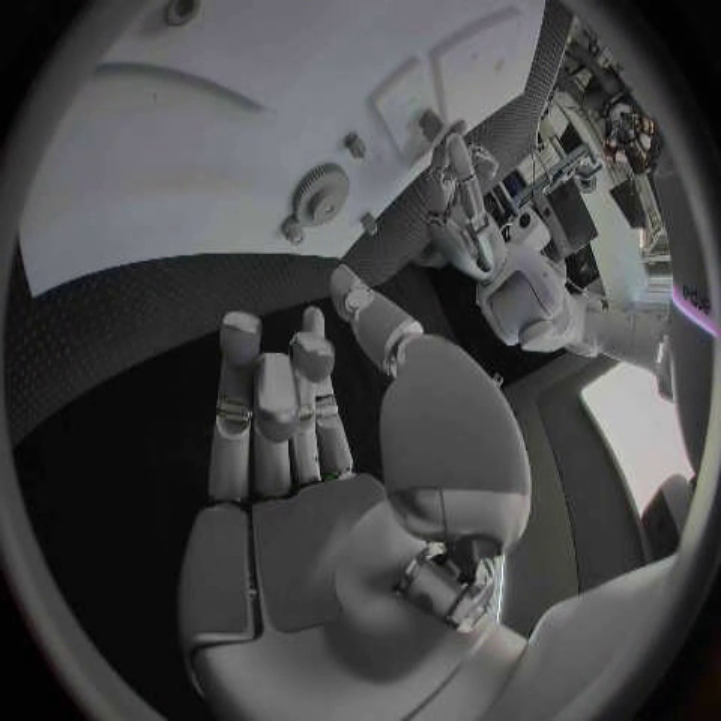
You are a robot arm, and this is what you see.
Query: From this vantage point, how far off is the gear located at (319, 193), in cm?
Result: 15.5 centimeters.
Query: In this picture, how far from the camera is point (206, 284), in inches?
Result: 6.7 inches.
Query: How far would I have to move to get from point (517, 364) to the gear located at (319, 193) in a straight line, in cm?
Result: 333.8 centimeters.
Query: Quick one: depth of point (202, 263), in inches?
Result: 5.7 inches.
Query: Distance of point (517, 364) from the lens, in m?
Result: 2.432 meters.
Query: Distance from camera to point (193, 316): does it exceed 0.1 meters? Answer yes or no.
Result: Yes.
